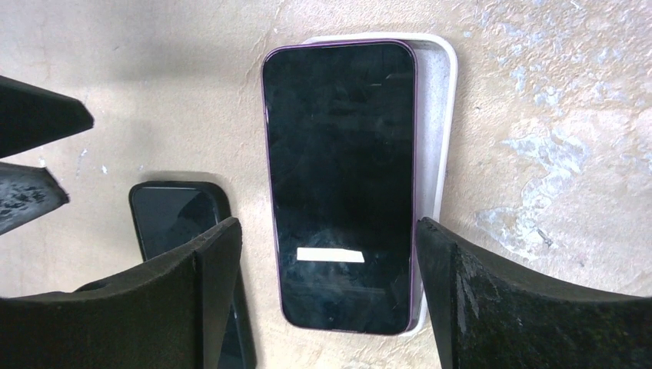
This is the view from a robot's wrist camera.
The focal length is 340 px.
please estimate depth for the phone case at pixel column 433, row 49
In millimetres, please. Approximately 146 millimetres.
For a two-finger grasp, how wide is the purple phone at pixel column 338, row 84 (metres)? Approximately 0.071 metres.
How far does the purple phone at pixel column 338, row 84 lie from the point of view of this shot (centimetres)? Approximately 15.1 centimetres.
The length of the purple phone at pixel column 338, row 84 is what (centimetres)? Approximately 14.8 centimetres.
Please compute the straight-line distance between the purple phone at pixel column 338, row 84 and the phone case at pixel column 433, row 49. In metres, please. Approximately 0.044 metres.
